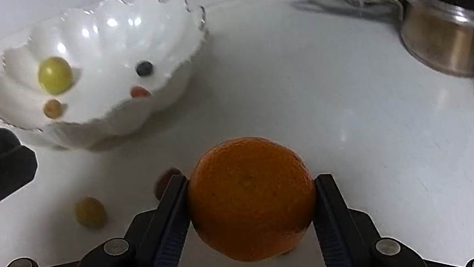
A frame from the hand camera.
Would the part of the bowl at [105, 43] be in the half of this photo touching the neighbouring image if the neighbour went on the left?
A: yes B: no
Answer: A: yes
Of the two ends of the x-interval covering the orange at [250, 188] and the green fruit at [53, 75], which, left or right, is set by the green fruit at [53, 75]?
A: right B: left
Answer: B: left
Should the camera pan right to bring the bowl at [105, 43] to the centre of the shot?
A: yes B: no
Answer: B: no
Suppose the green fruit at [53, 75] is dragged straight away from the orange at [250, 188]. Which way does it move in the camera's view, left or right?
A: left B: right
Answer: A: left
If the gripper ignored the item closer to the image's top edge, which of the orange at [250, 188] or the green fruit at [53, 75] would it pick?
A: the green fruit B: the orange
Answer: B: the orange
